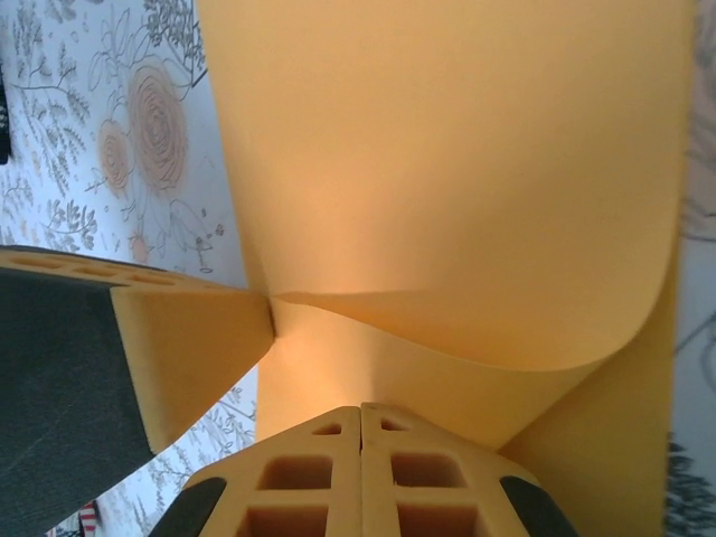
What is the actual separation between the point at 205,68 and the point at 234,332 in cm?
6.9

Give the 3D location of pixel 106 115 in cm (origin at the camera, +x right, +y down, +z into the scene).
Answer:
(-9.6, -5.8, 16.6)

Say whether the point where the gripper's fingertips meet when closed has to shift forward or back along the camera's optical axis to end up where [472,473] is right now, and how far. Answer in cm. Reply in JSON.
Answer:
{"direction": "back", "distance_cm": 2.9}

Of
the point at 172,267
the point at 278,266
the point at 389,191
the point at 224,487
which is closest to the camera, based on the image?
the point at 224,487

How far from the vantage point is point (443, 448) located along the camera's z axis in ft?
0.237

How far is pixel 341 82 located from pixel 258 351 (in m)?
0.067

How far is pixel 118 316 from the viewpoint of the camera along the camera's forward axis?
0.274 feet

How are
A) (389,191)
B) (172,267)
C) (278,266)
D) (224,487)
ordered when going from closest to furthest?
(224,487) < (389,191) < (278,266) < (172,267)

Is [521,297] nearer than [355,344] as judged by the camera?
Yes

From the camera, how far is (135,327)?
0.277 feet

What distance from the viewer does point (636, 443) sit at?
6.2 centimetres

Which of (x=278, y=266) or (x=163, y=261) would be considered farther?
(x=163, y=261)

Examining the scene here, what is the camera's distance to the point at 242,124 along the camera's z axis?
0.109 metres

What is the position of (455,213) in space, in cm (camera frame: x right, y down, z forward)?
(1.6, -0.9, 7.4)

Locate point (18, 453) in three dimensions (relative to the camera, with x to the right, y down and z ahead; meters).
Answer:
(-0.063, 0.035, 0.081)

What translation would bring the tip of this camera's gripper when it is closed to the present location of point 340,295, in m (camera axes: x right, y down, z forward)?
(-0.005, -0.028, 0.004)

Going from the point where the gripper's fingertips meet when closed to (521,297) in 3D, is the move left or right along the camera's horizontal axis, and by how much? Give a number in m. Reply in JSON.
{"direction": "right", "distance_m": 0.025}

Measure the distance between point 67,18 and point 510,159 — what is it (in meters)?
0.191

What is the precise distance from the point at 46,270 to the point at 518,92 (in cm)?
9.5

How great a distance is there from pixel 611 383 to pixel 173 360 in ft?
0.259

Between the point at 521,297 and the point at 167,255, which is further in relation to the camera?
the point at 167,255

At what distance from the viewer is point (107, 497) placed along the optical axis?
320 millimetres

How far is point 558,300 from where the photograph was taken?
6.6 centimetres

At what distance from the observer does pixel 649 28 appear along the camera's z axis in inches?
2.02

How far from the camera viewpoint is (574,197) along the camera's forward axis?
61mm

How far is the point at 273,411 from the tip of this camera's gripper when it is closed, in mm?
43

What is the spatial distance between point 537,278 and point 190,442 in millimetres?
166
